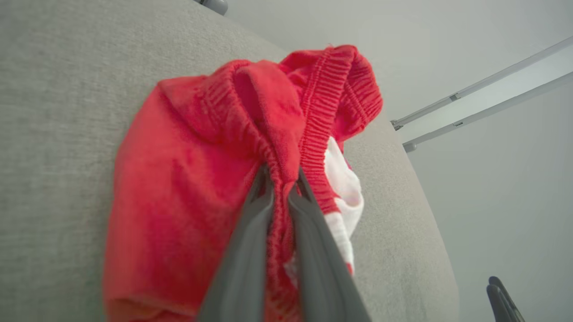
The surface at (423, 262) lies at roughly 30.8 cm from the camera.
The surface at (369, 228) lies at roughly 23.9 cm from the camera.
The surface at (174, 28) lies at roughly 17.3 cm from the camera.
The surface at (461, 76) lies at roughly 84.2 cm from the camera.
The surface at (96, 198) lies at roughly 9.4 cm from the camera.
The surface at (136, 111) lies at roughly 12.1 cm from the camera.
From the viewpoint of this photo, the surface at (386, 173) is 35.8 cm away.
